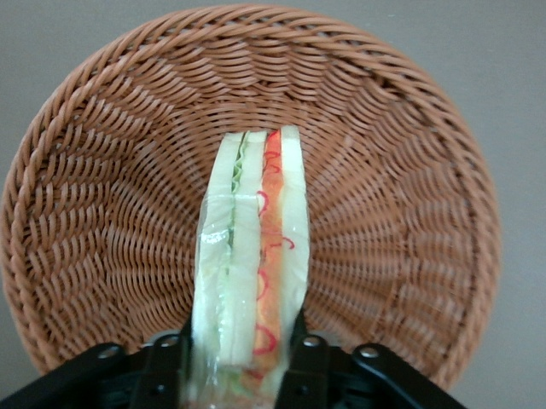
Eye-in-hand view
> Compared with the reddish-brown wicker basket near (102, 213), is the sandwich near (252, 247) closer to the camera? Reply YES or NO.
YES
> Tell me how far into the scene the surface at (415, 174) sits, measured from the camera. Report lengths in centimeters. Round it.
It's about 21 cm away.
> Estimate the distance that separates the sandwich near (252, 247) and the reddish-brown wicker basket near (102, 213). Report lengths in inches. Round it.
About 6 in, straight-line.
